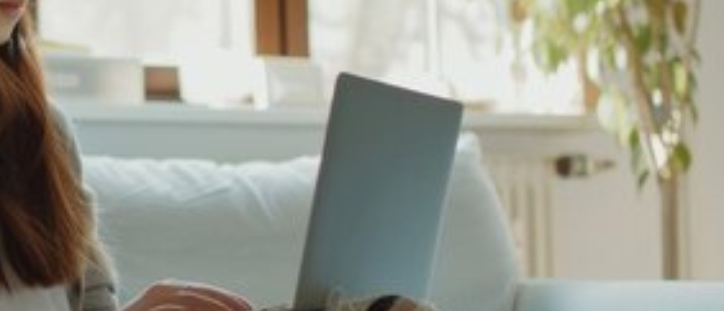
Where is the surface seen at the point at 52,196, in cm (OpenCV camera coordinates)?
(-30, 4, 167)

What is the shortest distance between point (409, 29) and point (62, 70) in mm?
908

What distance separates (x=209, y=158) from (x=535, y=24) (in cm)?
71

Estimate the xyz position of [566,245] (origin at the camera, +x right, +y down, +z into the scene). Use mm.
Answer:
(408, 180, 3608)

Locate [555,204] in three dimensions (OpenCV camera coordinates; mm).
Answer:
(386, 97, 3584)

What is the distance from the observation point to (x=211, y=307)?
58.4 inches

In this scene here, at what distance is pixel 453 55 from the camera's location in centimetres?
361

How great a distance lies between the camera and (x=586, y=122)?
11.8ft

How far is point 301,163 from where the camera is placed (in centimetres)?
249

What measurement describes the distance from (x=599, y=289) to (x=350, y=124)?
0.99 metres

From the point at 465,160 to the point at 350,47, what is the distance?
98cm

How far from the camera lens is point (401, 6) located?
354 cm

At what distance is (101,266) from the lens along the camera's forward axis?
1753 millimetres

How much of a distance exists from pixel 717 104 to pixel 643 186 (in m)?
0.30

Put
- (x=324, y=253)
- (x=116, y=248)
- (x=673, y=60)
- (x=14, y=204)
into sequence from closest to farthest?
(x=324, y=253) < (x=14, y=204) < (x=116, y=248) < (x=673, y=60)

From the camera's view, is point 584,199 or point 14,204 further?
point 584,199

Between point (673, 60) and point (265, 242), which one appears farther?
point (673, 60)

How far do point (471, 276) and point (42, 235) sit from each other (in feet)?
2.88

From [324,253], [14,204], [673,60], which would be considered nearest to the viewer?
[324,253]

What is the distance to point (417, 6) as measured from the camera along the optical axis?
357cm

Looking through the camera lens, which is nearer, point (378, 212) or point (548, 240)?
point (378, 212)

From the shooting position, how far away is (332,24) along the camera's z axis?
11.3 ft

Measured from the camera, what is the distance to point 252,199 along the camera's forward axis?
91.5 inches
